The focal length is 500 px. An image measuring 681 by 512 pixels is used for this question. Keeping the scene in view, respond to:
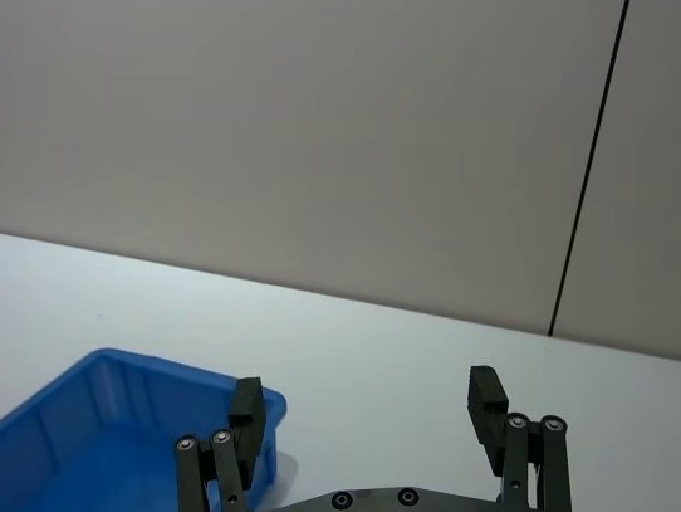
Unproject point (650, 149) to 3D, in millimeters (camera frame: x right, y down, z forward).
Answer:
(286, -99, 446)

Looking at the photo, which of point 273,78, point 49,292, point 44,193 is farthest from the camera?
point 44,193

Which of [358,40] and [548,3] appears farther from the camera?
[358,40]

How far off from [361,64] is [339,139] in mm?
82

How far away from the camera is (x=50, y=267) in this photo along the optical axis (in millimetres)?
688

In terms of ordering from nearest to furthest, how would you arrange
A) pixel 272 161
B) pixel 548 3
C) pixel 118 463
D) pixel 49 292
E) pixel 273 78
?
pixel 118 463, pixel 548 3, pixel 273 78, pixel 272 161, pixel 49 292

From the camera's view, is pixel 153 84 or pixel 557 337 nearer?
pixel 557 337

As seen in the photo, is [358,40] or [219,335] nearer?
[358,40]

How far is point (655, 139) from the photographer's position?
44.2cm

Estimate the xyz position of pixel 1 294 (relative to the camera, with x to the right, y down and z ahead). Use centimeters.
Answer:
(-42.5, 4.9, 62.6)

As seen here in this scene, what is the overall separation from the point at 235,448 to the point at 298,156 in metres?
0.468

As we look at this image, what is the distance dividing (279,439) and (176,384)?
0.101 metres

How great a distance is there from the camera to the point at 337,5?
1.616 feet

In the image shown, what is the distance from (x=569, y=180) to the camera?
0.482m

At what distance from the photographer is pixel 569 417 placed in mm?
442

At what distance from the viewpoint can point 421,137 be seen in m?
0.517

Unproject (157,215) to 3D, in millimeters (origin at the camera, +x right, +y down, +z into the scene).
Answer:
(-250, -55, 684)

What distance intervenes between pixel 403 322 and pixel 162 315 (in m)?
0.285

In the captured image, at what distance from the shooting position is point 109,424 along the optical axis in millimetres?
428

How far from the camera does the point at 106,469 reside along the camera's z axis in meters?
0.388

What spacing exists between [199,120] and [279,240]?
17.5 cm

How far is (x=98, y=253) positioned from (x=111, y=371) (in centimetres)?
37.0

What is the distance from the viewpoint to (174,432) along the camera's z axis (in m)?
0.418
